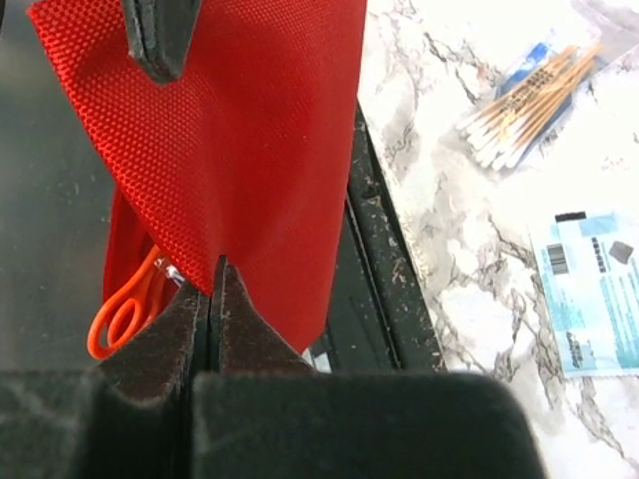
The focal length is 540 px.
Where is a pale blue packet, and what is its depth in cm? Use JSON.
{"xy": [610, 296], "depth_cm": 32.7}
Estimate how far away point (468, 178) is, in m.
0.384
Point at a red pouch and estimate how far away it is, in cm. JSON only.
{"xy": [227, 157], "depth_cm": 13.0}
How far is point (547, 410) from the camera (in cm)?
33.7
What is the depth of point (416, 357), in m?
0.386
